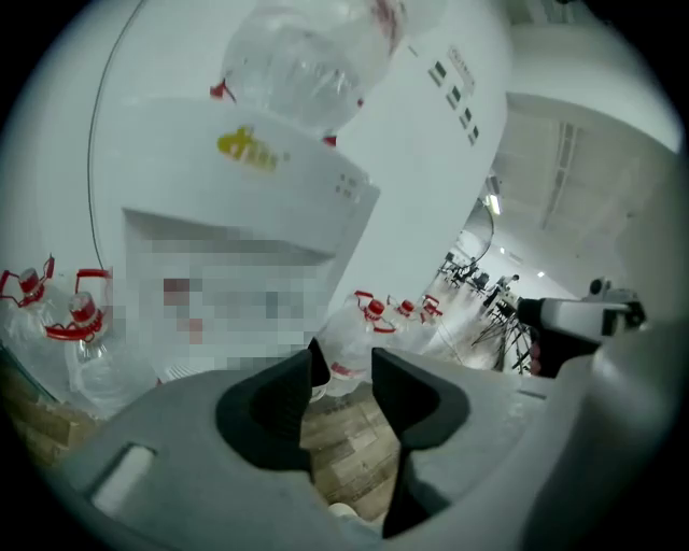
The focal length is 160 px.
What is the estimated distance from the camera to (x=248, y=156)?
0.352ft

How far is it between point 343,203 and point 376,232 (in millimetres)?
459

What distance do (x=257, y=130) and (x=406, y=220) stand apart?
0.651m

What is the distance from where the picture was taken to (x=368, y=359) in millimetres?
596

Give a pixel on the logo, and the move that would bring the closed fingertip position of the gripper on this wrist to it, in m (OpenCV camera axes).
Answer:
(248,147), offset (-0.088, -0.158, -0.006)

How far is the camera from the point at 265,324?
239 millimetres

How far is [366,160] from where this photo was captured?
433mm

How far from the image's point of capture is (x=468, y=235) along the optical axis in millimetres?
5039

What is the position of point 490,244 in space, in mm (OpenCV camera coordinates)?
(5248, -1016, 4634)

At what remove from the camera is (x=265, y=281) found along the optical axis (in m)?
0.201

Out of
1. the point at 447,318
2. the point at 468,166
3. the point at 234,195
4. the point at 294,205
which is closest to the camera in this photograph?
the point at 234,195

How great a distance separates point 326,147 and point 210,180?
0.354 feet

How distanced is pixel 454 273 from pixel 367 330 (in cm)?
611.4

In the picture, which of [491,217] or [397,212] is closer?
[397,212]

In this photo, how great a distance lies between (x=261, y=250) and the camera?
17.5 cm

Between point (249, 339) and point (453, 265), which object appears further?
point (453, 265)

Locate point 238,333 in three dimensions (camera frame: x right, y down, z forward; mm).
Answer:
(-173, 99, 230)

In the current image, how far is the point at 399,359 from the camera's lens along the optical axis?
0.235 feet

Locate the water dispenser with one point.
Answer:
(205, 194)
